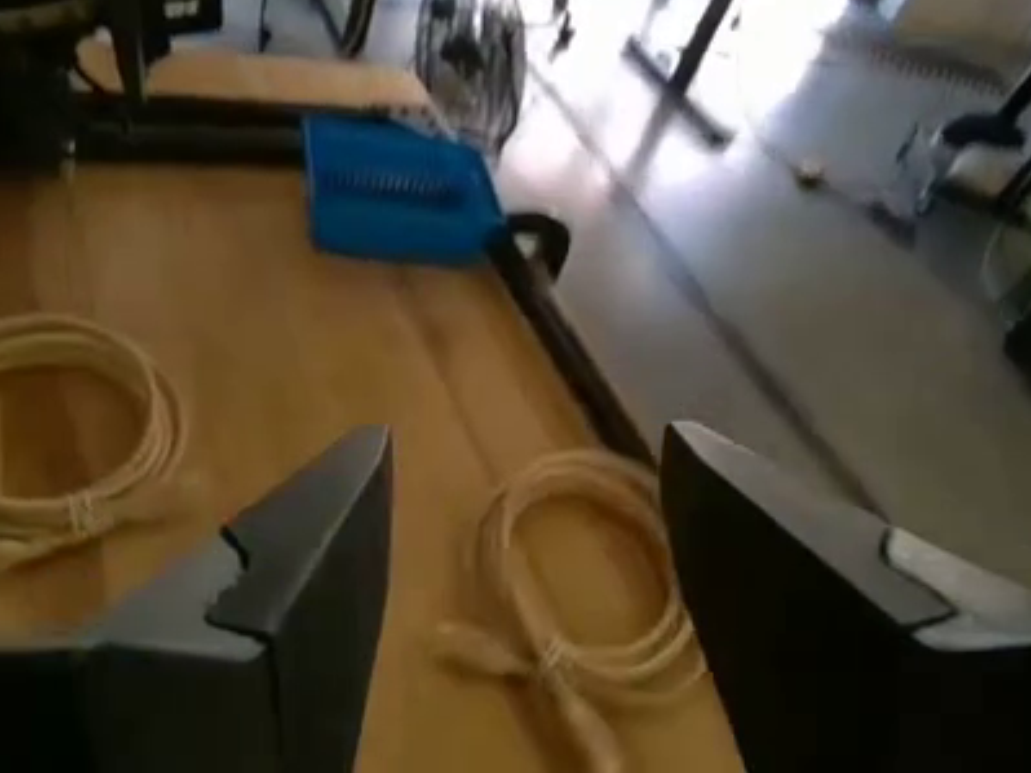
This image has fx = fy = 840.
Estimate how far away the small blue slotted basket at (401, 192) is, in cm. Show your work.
Physical size ~ 15.3 cm
Edge pixels: (308, 185), (497, 199)
Apparent size = sqrt((497 - 308)**2 + (199 - 185)**2) = 190 px
Distance from the camera = focal length * physical size / apparent size = 840 * 15.3 / 190 = 67.6 cm
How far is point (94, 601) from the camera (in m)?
0.400
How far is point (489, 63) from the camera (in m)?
2.651
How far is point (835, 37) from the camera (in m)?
4.622
